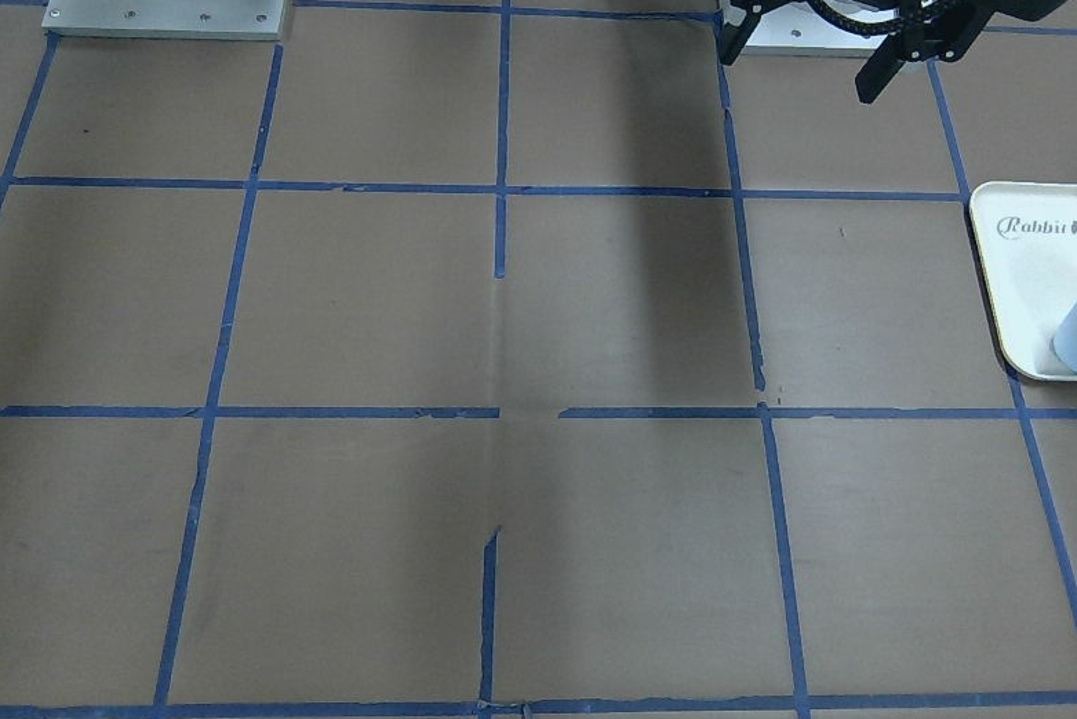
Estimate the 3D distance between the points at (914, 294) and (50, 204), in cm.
84.8
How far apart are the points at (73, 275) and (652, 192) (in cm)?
56.2
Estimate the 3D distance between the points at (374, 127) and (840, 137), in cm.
49.3
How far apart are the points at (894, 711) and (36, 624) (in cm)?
67.0
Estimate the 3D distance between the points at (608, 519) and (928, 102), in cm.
58.2
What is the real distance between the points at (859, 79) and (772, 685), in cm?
47.1
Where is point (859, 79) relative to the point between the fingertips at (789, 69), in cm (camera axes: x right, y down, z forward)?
4.4, 0.4, 0.9
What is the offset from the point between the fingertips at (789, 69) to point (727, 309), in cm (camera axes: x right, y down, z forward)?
1.8, 15.6, 34.6
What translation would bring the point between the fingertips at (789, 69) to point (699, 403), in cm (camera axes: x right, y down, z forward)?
-1.4, 23.8, 29.9
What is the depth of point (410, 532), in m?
0.80
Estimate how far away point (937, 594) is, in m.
0.79
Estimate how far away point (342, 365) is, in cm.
86.8
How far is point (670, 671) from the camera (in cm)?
75.1
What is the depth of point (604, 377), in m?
0.87
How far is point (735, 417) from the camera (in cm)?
86.2
